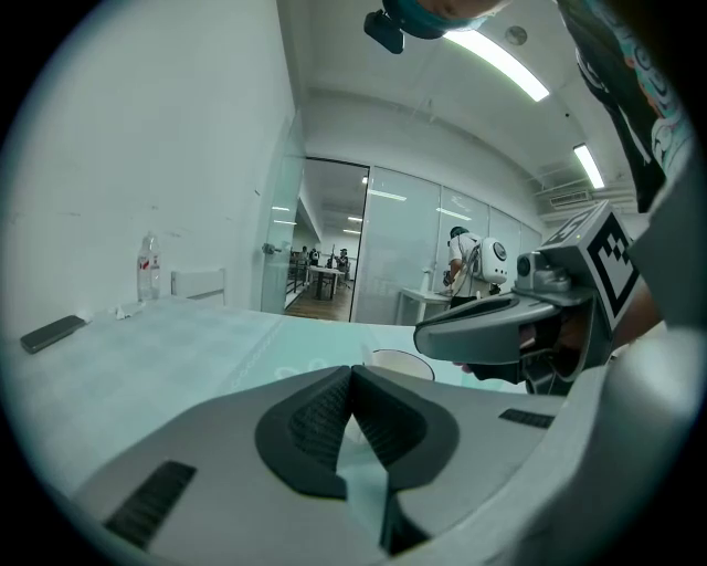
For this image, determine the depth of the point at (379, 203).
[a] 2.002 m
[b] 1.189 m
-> a
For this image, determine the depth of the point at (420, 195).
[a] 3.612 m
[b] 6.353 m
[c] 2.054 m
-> c
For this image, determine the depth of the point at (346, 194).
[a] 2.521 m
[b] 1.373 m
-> a
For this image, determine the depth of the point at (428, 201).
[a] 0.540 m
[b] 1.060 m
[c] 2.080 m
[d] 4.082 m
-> c
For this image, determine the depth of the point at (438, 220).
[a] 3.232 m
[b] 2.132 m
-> b
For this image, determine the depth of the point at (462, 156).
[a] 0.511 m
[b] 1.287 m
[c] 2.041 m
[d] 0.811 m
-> c
